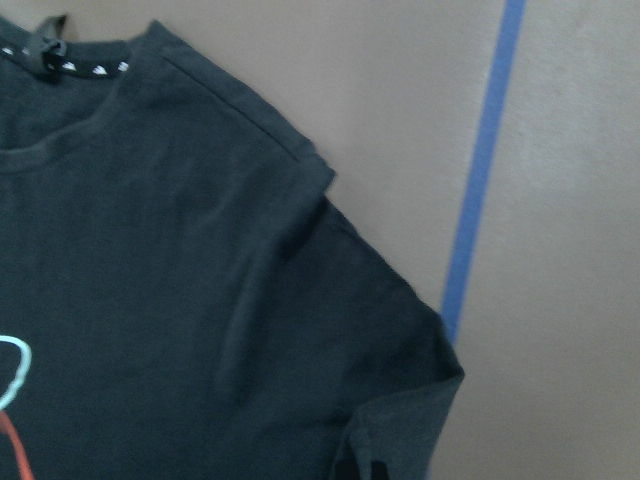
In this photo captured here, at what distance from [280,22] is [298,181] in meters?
0.107

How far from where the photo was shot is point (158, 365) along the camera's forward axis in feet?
0.769

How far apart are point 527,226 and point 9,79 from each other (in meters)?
0.339

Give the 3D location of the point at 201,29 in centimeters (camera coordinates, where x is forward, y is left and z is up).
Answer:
(29.1, 7.5, 13.2)

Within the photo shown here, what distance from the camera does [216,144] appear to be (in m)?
0.266

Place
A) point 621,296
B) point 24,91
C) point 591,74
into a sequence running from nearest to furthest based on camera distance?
point 621,296 < point 591,74 < point 24,91

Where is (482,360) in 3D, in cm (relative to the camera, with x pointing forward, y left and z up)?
(21.8, -7.6, -5.8)

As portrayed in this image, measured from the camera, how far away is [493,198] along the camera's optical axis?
0.232m

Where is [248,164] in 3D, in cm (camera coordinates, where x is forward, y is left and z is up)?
(25.8, 4.1, 4.1)

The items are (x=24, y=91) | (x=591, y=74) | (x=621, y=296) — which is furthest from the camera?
(x=24, y=91)

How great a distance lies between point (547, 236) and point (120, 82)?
0.257 metres

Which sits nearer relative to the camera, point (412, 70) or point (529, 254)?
point (529, 254)

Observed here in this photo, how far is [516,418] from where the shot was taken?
210mm

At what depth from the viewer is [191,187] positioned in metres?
0.263

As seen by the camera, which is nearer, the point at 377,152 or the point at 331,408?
the point at 331,408

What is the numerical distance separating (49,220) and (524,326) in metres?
0.272

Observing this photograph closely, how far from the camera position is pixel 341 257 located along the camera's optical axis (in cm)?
23.6

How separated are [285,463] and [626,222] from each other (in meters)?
0.197

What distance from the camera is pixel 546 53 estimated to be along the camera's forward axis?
9.53 inches

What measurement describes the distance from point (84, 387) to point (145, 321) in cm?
4.9

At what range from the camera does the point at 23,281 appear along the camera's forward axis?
0.904ft

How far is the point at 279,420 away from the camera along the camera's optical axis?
0.223 meters

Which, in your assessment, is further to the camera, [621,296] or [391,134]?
[391,134]
